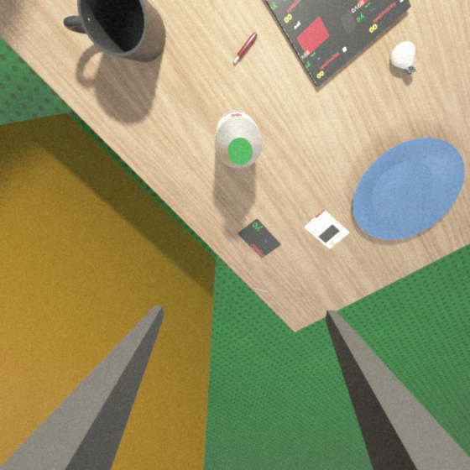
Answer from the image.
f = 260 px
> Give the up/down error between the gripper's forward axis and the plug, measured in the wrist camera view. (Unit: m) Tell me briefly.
Looks like 0.17 m up.
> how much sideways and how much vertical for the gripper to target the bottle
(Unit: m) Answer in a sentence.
Jog 0.01 m to the left and 0.05 m up.
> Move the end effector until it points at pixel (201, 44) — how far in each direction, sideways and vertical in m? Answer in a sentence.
It needs 0.07 m to the left and 0.18 m up.
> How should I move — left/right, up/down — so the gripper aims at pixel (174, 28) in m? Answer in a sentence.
Translate 0.11 m to the left and 0.20 m up.
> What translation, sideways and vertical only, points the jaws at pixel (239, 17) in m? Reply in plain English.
0.01 m to the left and 0.21 m up to line up with pixel (239, 17).
